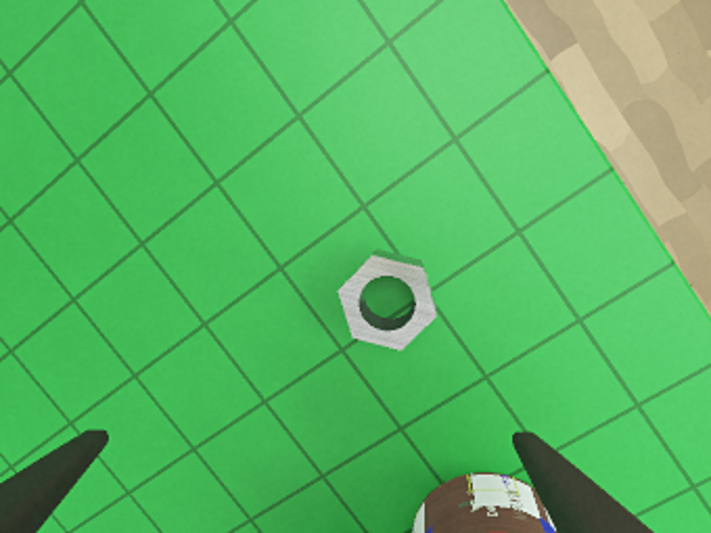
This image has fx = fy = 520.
The distance from the camera to the nut at (x=375, y=322) comes out to 9.3 inches.
In this image, the depth of the spot at pixel (x=440, y=316) is roughly 9.6 inches.
Seen from the camera, the spot at pixel (x=456, y=310) lies at a depth of 9.6 inches.
In the comparison between the spot at pixel (x=113, y=408) and the spot at pixel (x=454, y=243), the closer to the camera is the spot at pixel (x=454, y=243).
Measured from the camera, the spot at pixel (x=249, y=412) is 10.5 inches away.
Straight-line distance, the nut at (x=375, y=322) to the spot at pixel (x=13, y=356): 7.8 inches.
The distance between the lens and the spot at pixel (x=13, y=356) is 10.9 inches.
